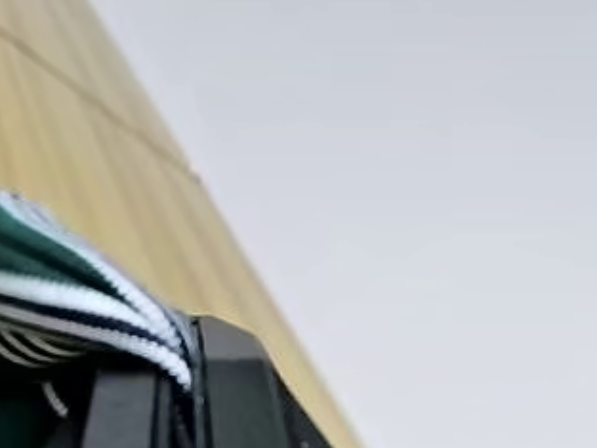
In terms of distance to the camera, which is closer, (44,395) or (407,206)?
(44,395)

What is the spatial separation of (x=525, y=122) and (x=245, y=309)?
1.143 ft

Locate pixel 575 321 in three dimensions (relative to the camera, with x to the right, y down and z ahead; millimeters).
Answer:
(250, 91, 579)

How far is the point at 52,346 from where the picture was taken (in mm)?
68

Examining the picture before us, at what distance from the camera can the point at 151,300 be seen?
7.4 cm

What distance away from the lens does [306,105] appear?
0.770 metres

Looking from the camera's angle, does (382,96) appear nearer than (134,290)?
No

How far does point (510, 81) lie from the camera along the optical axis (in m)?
0.658

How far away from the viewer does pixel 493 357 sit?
60.1 cm

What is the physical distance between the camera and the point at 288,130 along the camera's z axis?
0.774 metres

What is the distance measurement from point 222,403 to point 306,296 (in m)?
0.645

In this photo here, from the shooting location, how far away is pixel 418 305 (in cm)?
64.4

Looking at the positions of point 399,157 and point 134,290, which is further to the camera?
point 399,157

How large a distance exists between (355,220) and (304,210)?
0.069 meters

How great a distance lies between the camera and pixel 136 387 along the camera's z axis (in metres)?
0.065

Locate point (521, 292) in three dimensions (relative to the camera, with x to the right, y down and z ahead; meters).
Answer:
(0.213, 0.068, 0.605)

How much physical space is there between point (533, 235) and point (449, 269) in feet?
0.273

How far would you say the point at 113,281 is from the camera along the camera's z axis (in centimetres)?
6.8

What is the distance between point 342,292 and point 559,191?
23.8cm

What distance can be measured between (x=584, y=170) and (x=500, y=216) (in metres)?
0.082

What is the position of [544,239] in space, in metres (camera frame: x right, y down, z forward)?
(0.233, 0.017, 0.609)
